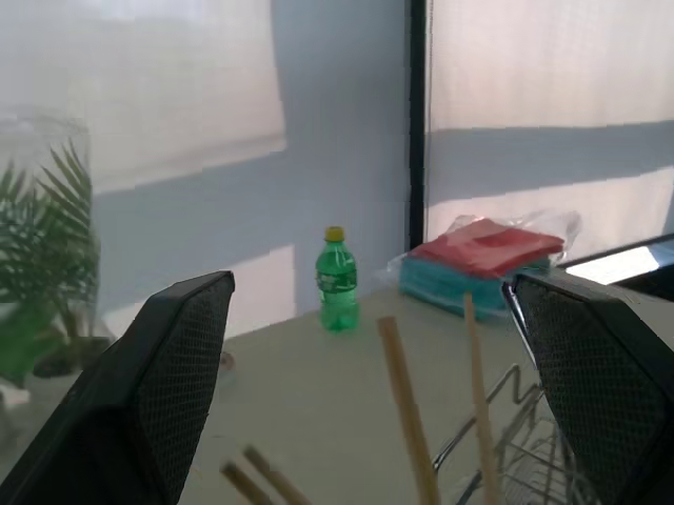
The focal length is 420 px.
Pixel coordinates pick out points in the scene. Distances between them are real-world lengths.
How far is the point at <302, 127> to the point at <259, 78>? Tell me briefly.

Looks like 12.2 cm.

How far back from the lens is the point at <252, 32>? Answer in a sentence.

The point at <252, 32> sits about 71.9 cm away.

Of the point at <259, 78> and the point at <348, 332>, which sits deeper in the scene? Answer in a sentence.

The point at <259, 78> is farther.

In terms of distance to the camera, which is greater: the point at <302, 127> or the point at <646, 378>? Tell me briefly.

The point at <302, 127>.

Judging by depth only, is the point at <196, 89> nearer to the viewer than the point at <595, 368>? Reply YES or NO.

NO

